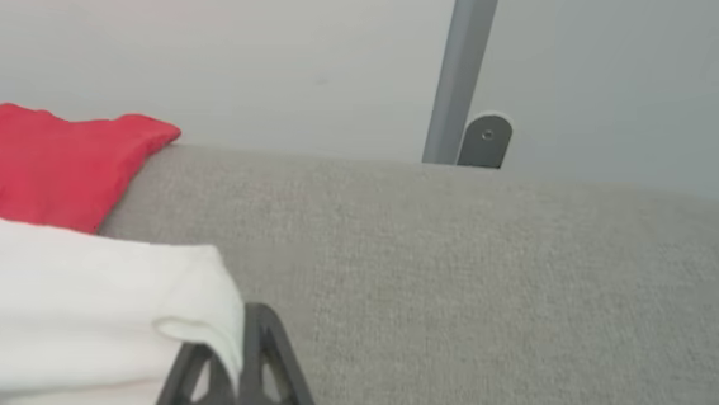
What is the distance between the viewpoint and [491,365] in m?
0.290

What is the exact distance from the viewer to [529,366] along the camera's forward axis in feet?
0.957

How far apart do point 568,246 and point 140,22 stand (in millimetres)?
399

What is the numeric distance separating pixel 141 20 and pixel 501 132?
352 mm

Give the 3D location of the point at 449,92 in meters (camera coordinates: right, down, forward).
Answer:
(0.075, -0.096, 0.585)

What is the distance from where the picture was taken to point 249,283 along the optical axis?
1.023 ft

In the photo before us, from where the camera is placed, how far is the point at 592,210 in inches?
15.70

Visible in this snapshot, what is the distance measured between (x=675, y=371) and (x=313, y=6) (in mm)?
380

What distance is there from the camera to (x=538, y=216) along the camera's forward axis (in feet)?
1.274

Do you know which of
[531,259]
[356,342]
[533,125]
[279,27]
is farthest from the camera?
[533,125]

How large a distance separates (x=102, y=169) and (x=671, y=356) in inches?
12.17

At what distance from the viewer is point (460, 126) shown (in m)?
0.604

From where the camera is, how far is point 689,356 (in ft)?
1.025

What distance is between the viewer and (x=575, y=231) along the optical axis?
37.9cm

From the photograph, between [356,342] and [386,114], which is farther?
[386,114]

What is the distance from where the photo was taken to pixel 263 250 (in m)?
0.336

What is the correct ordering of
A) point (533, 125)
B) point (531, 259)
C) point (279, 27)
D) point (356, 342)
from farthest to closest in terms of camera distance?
1. point (533, 125)
2. point (279, 27)
3. point (531, 259)
4. point (356, 342)

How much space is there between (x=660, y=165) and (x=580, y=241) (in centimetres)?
34.6

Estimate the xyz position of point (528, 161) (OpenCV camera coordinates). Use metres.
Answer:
(0.161, -0.039, 0.666)

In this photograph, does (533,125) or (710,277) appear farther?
(533,125)

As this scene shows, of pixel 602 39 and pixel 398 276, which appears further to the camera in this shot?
pixel 602 39

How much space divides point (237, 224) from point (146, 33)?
0.283 meters

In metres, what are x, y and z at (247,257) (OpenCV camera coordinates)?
(-0.059, 0.028, 0.330)
